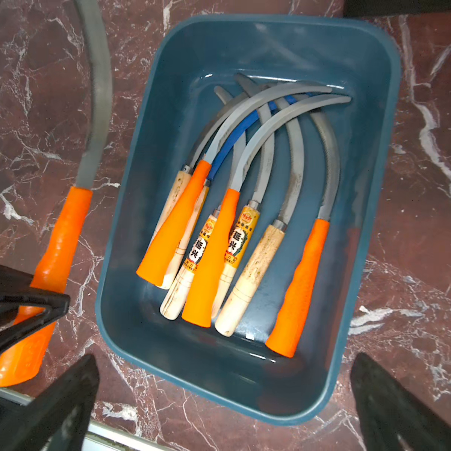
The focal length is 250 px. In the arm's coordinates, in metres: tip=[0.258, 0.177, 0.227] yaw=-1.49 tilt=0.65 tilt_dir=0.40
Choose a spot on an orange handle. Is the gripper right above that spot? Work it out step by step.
Orange handle: pixel (282, 342)
Spot straight below the gripper: (265, 297)
Gap right in the image ≈ 0.019 m
Gap up in the image ≈ -0.042 m
Image right, in the arm's axes = (cos(yaw), sin(yaw)) = (cos(-1.49), sin(-1.49)) = (0.081, -0.997)
Image up, in the arm's axes = (-sin(yaw), cos(yaw)) = (0.997, 0.081)
Move = gap right * image right + gap up * image up = 0.019 * (0.081, -0.997) + (-0.042) * (0.997, 0.081) = (-0.040, -0.022) m
Target = tip + move = (0.258, 0.177) + (-0.040, -0.022) = (0.218, 0.155) m
Length of the move = sqrt((-0.040)^2 + (-0.022)^2) = 0.046 m
Lined up (within 0.02 m)? 0.046 >= 0.02, so no
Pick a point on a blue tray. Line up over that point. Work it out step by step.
Blue tray: pixel (338, 52)
Spot straight below the gripper: (265, 297)
Gap right in the image ≈ 0.083 m
Gap up in the image ≈ 0.242 m
Image right, in the arm's axes = (cos(yaw), sin(yaw)) = (cos(-1.49), sin(-1.49)) = (0.081, -0.997)
Image up, in the arm's axes = (-sin(yaw), cos(yaw)) = (0.997, 0.081)
Move = gap right * image right + gap up * image up = 0.083 * (0.081, -0.997) + 0.242 * (0.997, 0.081) = (0.248, -0.063) m
Target = tip + move = (0.258, 0.177) + (0.248, -0.063) = (0.506, 0.114) m
Length of the move = sqrt(0.248^2 + (-0.063)^2) = 0.256 m
Lined up before the move (within 0.02 m)? 0.256 >= 0.02, so no
